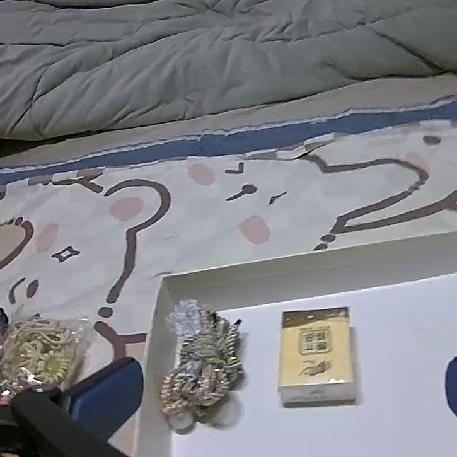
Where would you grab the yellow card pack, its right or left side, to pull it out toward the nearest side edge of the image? right
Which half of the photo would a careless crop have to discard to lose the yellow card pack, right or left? right
